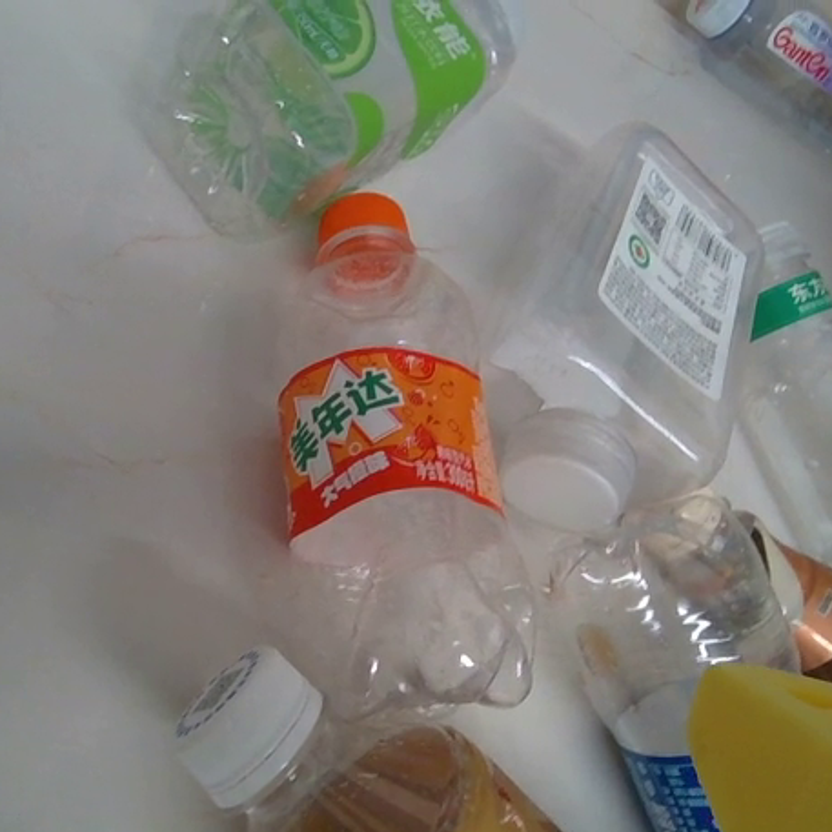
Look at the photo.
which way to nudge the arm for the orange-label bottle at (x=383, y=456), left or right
From what I can see, right.
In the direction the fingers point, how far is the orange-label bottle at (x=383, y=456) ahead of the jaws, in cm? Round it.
I'd say 8 centimetres.
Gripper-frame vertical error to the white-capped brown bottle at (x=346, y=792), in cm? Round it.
Move 6 centimetres down.
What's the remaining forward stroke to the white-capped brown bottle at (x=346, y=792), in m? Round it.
0.03 metres more.
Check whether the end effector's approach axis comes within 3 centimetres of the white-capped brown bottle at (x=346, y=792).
No.
